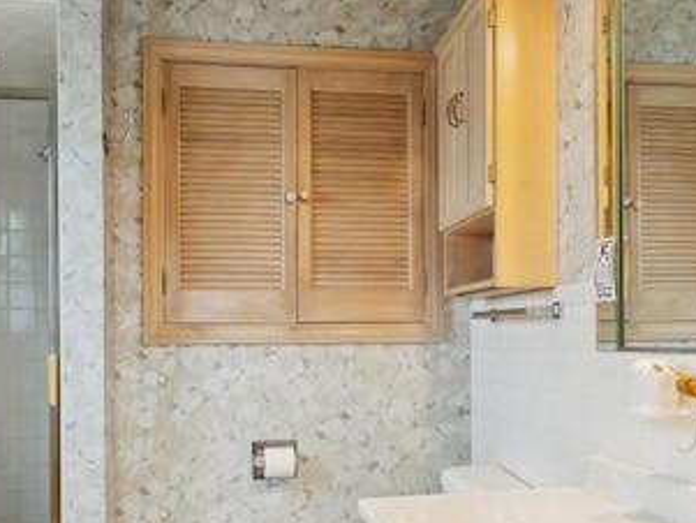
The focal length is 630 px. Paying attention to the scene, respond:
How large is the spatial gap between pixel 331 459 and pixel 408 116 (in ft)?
4.32

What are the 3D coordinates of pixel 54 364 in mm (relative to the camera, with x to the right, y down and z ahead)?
(-975, 347, 2055)

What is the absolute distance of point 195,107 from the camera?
92.1 inches

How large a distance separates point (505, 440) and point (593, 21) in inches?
48.6

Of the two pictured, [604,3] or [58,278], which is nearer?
[604,3]

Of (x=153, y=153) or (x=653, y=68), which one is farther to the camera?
(x=153, y=153)

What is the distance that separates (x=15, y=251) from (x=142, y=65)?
0.91m

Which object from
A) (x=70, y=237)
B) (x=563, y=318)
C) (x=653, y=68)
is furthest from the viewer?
(x=70, y=237)

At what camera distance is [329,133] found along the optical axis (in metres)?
2.41

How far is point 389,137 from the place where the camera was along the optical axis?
96.7 inches

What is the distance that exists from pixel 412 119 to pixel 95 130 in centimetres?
112

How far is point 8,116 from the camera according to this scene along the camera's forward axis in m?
2.48

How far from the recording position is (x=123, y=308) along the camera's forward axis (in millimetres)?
2217

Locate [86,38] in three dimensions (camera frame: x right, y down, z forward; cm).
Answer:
(-84, -70, 213)

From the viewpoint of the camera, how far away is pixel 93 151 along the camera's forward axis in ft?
6.85

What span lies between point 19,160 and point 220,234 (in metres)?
0.91

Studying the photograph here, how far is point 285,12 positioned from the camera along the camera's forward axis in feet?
8.00

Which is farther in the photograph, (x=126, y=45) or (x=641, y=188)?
(x=126, y=45)

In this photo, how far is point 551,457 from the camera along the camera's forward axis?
1.71m

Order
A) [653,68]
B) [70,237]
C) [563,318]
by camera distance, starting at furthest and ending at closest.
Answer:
[70,237], [563,318], [653,68]

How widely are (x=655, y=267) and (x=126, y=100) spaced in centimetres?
180

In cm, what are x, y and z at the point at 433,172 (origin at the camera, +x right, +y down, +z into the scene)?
(32, -32, 244)

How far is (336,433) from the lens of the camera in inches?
90.7
